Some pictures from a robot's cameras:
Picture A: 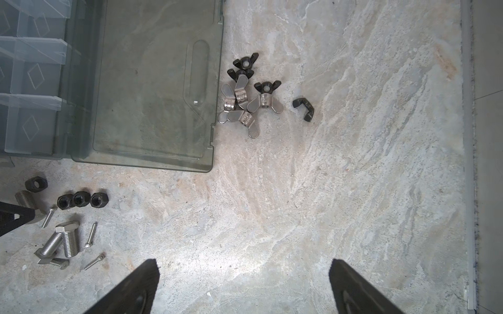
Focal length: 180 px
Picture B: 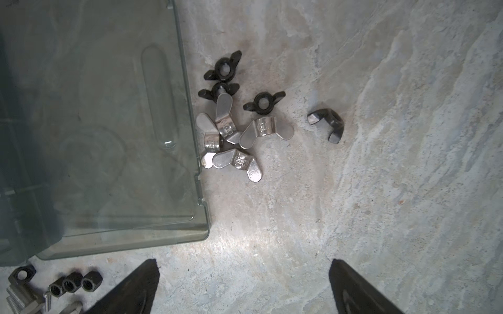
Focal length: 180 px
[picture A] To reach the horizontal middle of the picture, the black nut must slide right.
